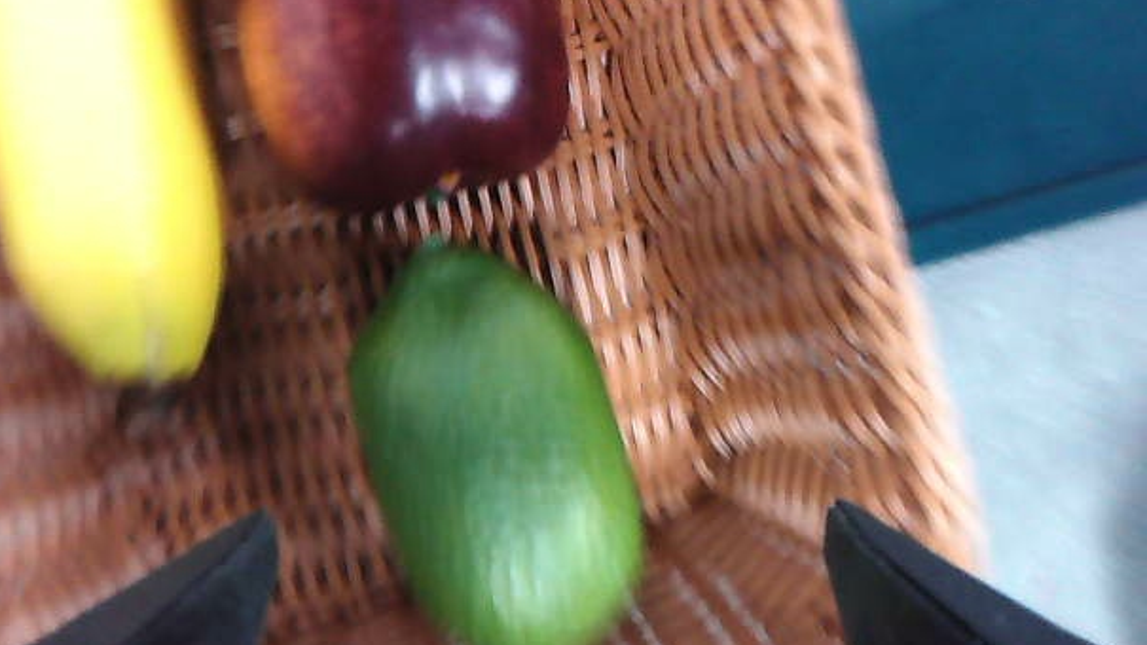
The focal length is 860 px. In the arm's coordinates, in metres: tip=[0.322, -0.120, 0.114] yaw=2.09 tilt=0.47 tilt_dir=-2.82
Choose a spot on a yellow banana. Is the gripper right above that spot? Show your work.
Yellow banana: at (76, 114)
Spot straight below the gripper: (543, 506)
Error right in the picture: about -0.087 m
Error up in the picture: about 0.074 m
Picture right, in the arm's axes = (cos(yaw), sin(yaw)) = (cos(2.09), sin(2.09)) = (-0.496, 0.868)
Picture up, in the arm's axes = (-sin(yaw), cos(yaw)) = (-0.868, -0.496)
Move = error right * picture right + error up * picture up = -0.087 * (-0.496, 0.868) + 0.074 * (-0.868, -0.496) = (-0.021, -0.112) m
Target = tip + move = (0.322, -0.120) + (-0.021, -0.112) = (0.301, -0.232) m
Length of the move = sqrt((-0.021)^2 + (-0.112)^2) = 0.114 m
Lined up (within 0.02 m)? 0.114 >= 0.02, so no
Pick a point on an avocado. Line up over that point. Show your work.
Avocado: at (497, 454)
Spot straight below the gripper: (543, 506)
Error right in the picture: about -0.008 m
Error up in the picture: about 0.009 m
Picture right, in the arm's axes = (cos(yaw), sin(yaw)) = (cos(2.09), sin(2.09)) = (-0.496, 0.868)
Picture up, in the arm's axes = (-sin(yaw), cos(yaw)) = (-0.868, -0.496)
Move = error right * picture right + error up * picture up = -0.008 * (-0.496, 0.868) + 0.009 * (-0.868, -0.496) = (-0.004, -0.011) m
Target = tip + move = (0.322, -0.120) + (-0.004, -0.011) = (0.318, -0.131) m
Length of the move = sqrt((-0.004)^2 + (-0.011)^2) = 0.012 m
Already lined up (within 0.02 m)? 0.012 < 0.02, so yes
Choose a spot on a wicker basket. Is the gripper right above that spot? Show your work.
Wicker basket: at (730, 209)
Spot straight below the gripper: (543, 506)
Error right in the picture: about 0.044 m
Error up in the picture: about 0.061 m
Picture right, in the arm's axes = (cos(yaw), sin(yaw)) = (cos(2.09), sin(2.09)) = (-0.496, 0.868)
Picture up, in the arm's axes = (-sin(yaw), cos(yaw)) = (-0.868, -0.496)
Move = error right * picture right + error up * picture up = 0.044 * (-0.496, 0.868) + 0.061 * (-0.868, -0.496) = (-0.075, 0.008) m
Target = tip + move = (0.322, -0.120) + (-0.075, 0.008) = (0.247, -0.112) m
Length of the move = sqrt((-0.075)^2 + 0.008^2) = 0.075 m
Lined up (within 0.02 m)? 0.075 >= 0.02, so no
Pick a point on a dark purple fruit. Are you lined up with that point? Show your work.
Dark purple fruit: at (408, 48)
Spot straight below the gripper: (543, 506)
Error right in the picture: about -0.024 m
Error up in the picture: about 0.083 m
Picture right, in the arm's axes = (cos(yaw), sin(yaw)) = (cos(2.09), sin(2.09)) = (-0.496, 0.868)
Picture up, in the arm's axes = (-sin(yaw), cos(yaw)) = (-0.868, -0.496)
Move = error right * picture right + error up * picture up = -0.024 * (-0.496, 0.868) + 0.083 * (-0.868, -0.496) = (-0.060, -0.062) m
Target = tip + move = (0.322, -0.120) + (-0.060, -0.062) = (0.262, -0.182) m
Length of the move = sqrt((-0.060)^2 + (-0.062)^2) = 0.086 m
Lined up (within 0.02 m)? 0.086 >= 0.02, so no
